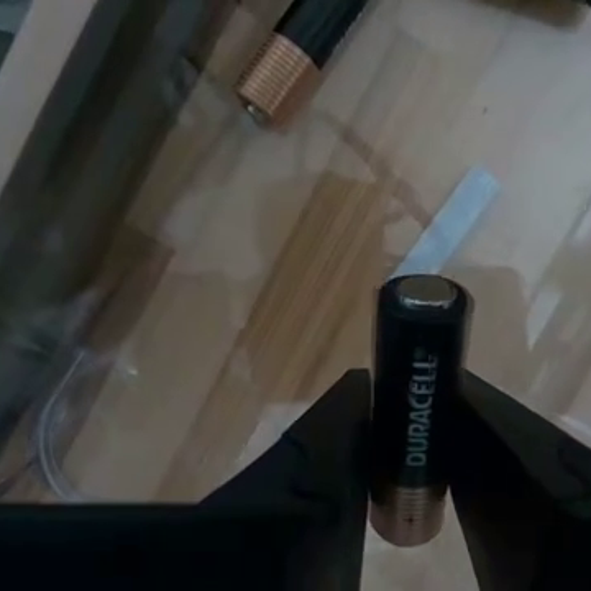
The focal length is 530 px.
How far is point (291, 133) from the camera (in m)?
0.130
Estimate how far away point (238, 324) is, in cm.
13.7
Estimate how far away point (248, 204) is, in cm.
13.2
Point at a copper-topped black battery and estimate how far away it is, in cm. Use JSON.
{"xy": [424, 304], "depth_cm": 7.5}
